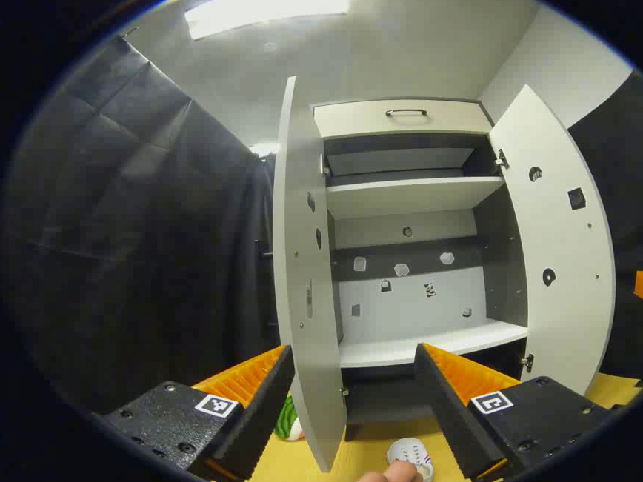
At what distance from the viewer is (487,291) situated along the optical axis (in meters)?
0.63

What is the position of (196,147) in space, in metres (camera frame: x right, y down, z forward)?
(-0.502, -0.406, 0.766)

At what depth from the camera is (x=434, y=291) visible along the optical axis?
0.69 meters

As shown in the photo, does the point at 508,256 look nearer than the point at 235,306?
Yes

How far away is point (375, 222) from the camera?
76.4 centimetres

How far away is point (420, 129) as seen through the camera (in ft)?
1.80

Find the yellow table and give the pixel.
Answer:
(367,460)

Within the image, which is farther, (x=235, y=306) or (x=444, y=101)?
(x=235, y=306)

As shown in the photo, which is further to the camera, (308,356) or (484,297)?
(484,297)

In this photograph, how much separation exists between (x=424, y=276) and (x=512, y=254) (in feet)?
1.00

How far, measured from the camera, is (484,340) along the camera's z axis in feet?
1.40

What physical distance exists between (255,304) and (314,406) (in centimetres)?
80.6

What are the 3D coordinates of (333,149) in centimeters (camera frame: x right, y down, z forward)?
(3.1, -31.3, 66.8)

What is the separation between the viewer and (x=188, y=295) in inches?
25.95

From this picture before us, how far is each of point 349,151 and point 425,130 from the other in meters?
0.24

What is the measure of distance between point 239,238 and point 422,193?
80.6cm

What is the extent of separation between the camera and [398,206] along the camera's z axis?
68.7 centimetres

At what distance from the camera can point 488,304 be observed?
617 millimetres
